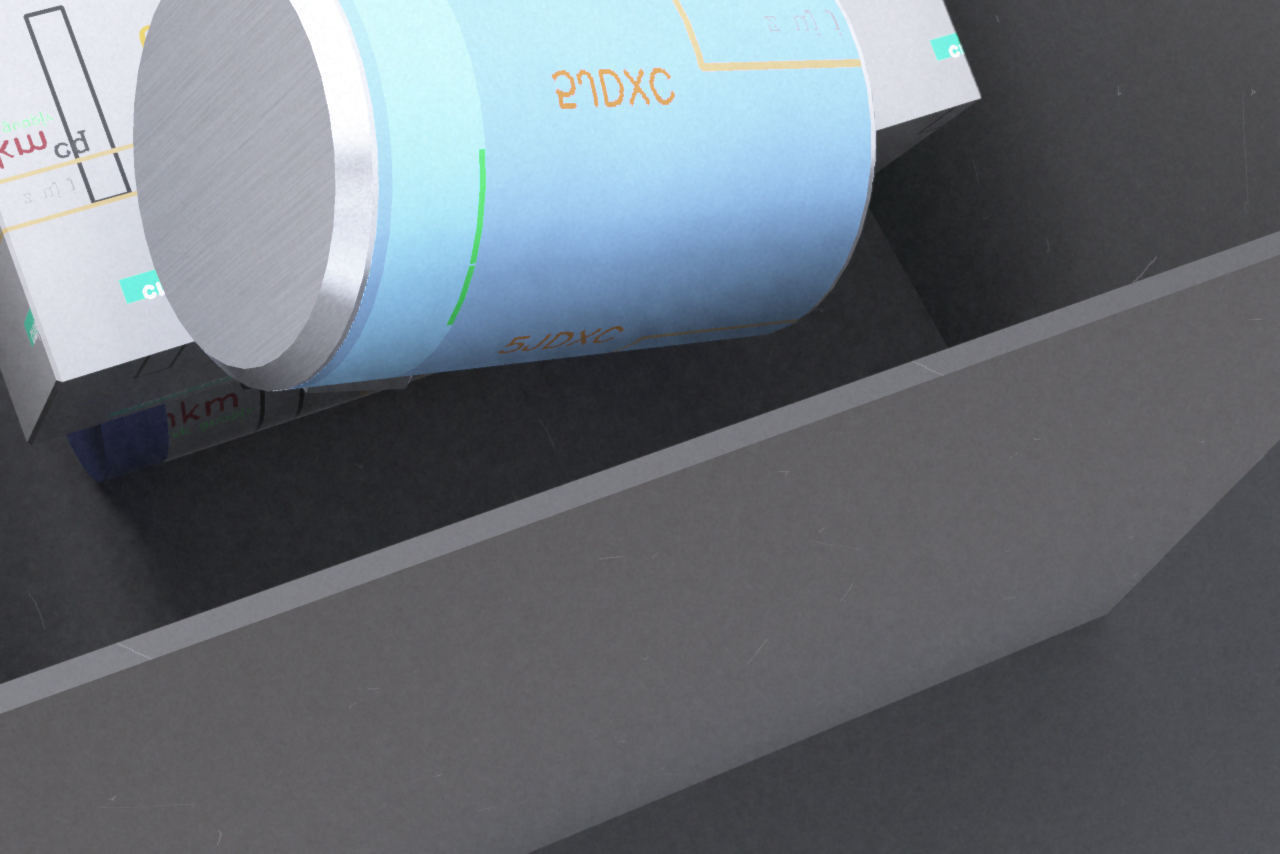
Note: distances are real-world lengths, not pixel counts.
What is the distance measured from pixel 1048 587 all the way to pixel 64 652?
0.750 ft

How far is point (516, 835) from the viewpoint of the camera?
54.9 centimetres

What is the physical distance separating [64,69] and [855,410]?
0.556 feet

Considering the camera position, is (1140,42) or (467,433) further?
(467,433)

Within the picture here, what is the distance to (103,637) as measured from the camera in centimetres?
57.0

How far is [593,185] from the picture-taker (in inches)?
15.31

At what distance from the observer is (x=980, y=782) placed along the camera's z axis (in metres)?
0.603

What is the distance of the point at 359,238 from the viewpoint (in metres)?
0.366

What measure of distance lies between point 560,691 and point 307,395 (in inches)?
5.51

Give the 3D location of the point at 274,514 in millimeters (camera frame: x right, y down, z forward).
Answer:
(-88, 21, 593)

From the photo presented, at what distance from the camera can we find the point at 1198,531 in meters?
0.649

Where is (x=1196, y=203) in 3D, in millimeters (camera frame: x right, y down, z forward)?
(122, -49, 536)

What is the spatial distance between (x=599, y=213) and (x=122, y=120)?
0.114 m

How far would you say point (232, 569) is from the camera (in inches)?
23.00

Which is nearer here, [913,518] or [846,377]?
[913,518]

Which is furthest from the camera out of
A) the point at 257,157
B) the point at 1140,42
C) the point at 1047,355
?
the point at 1140,42

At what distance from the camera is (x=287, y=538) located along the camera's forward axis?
591 mm

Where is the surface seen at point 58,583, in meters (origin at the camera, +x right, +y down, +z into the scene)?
(-0.136, 0.037, 0.574)

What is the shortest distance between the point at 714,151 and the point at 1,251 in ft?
0.463

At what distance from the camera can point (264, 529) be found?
59.1 centimetres

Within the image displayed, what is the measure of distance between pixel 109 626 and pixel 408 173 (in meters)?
0.239

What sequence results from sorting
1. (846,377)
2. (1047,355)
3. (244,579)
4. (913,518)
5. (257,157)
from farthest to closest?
(846,377) > (244,579) > (913,518) > (1047,355) > (257,157)

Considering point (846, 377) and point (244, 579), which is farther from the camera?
point (846, 377)
